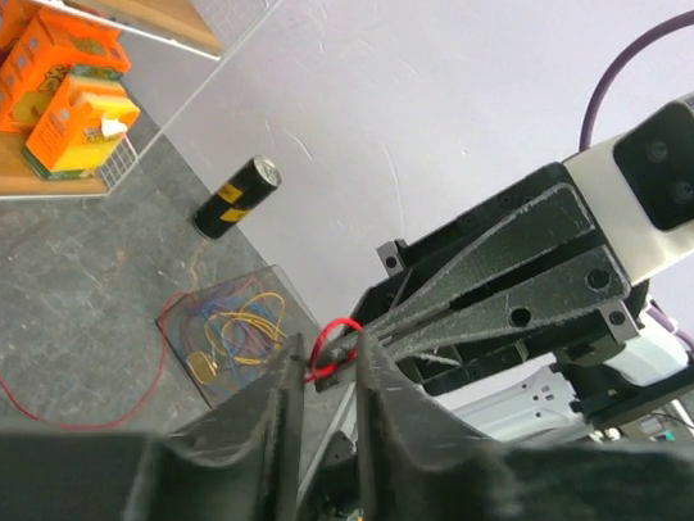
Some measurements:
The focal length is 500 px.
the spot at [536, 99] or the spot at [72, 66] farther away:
the spot at [536, 99]
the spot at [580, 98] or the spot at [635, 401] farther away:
the spot at [580, 98]
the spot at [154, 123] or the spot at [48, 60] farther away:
the spot at [154, 123]
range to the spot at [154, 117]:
88.9 centimeters
